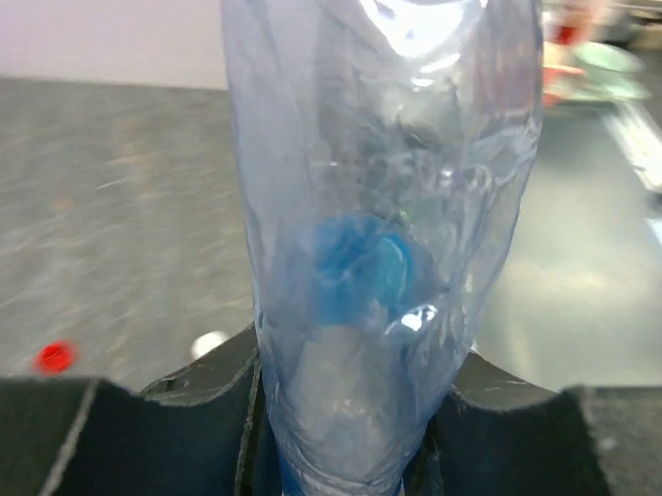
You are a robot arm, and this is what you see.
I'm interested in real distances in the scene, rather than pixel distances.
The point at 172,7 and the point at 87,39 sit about 6 inches from each other.
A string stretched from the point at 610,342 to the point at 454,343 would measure 22 inches.
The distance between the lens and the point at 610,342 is 20 inches.
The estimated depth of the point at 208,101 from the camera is 28 inches.
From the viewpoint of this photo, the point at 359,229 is 3 inches away.
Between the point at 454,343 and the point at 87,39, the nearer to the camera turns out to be the point at 454,343.
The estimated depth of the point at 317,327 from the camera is 3 inches.
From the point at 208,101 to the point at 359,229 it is 28 inches.
